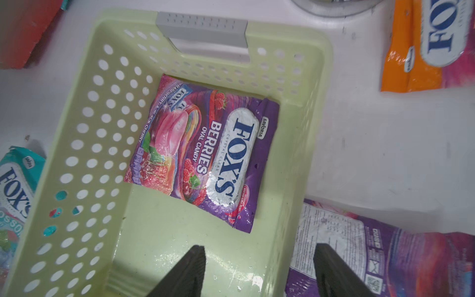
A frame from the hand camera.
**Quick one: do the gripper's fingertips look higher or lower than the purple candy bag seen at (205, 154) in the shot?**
lower

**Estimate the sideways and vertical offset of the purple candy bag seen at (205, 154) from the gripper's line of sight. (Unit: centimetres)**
left: 5 centimetres, up: 1 centimetre

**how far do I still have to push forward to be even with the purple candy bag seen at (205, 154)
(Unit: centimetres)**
approx. 10 centimetres

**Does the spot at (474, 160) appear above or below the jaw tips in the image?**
above

